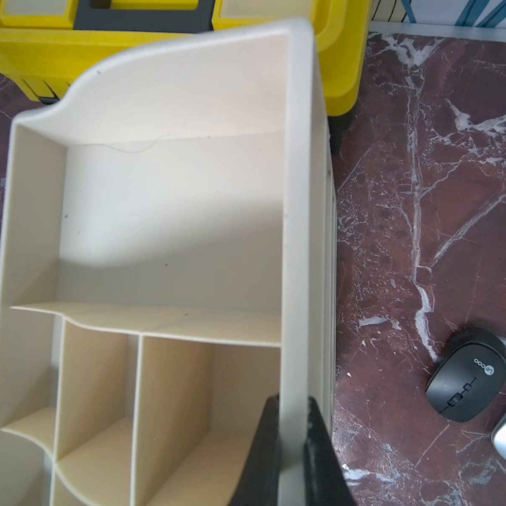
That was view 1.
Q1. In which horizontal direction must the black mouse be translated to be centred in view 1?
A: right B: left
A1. B: left

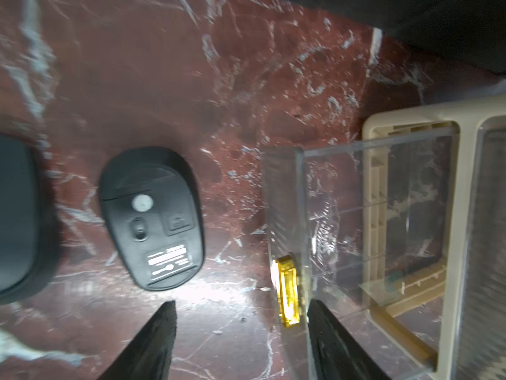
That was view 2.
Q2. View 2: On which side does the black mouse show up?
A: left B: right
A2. A: left

